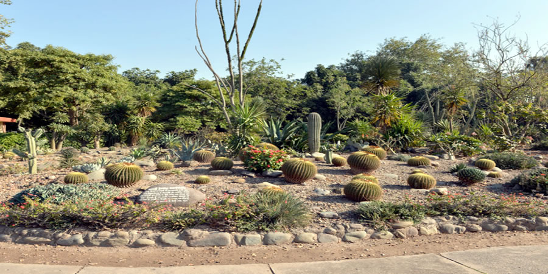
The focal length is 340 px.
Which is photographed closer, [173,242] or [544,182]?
[173,242]

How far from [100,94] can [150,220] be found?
17366mm

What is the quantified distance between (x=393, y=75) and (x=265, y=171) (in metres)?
10.6

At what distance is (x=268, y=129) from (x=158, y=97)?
38.2ft

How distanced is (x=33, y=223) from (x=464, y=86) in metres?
19.1

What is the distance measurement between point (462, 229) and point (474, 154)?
7.99 m

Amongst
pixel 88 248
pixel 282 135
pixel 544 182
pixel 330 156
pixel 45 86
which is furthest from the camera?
pixel 45 86

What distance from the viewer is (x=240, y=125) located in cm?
1095

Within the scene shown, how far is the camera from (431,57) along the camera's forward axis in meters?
26.8

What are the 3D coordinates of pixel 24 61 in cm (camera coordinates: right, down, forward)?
(-1362, -411, 1875)

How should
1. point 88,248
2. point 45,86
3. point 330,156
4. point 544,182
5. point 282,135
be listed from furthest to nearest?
point 45,86 > point 282,135 > point 330,156 > point 544,182 > point 88,248

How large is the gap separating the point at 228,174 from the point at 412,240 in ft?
15.8

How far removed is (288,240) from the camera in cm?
488

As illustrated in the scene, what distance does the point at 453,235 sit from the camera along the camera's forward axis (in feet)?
17.5

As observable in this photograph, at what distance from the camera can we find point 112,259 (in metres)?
4.32

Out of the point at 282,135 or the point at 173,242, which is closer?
the point at 173,242

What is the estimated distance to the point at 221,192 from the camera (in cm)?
688

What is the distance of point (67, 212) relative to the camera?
503cm

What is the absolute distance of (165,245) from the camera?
4.71 metres

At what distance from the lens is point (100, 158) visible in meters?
11.5

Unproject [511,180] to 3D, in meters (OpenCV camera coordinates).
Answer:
(5.45, 1.00, 7.86)

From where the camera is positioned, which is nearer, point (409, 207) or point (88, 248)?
point (88, 248)

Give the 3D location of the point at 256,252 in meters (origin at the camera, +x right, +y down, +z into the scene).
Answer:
(-0.24, 1.53, 4.55)
